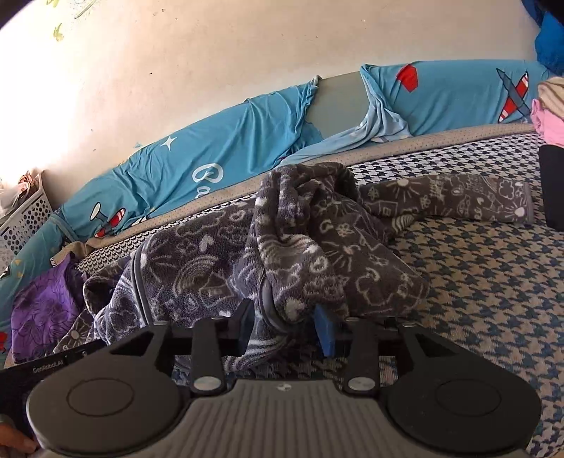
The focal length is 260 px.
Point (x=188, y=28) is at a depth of 424 mm.
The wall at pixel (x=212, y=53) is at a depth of 470 mm.
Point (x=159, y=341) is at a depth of 72 mm.
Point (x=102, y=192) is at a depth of 600 mm.
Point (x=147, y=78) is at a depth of 496 mm.
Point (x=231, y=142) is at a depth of 512 mm.
